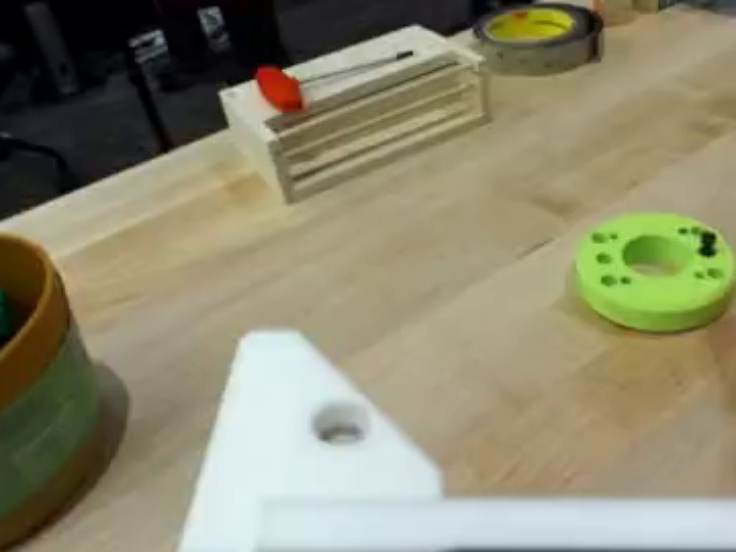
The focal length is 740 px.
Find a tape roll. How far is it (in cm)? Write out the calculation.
Position in the image: (538, 39)
Endpoints: (478, 45), (602, 32)
Apparent size = √((602 − 478)² + (45 − 32)²) = 125 px
True size ≈ 11.0 cm
Distance = focal length × true size / apparent size = 740 × 11.0 / 125 = 65.1 cm
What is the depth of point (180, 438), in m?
0.380
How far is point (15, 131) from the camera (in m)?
2.782
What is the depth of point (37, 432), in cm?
32.2
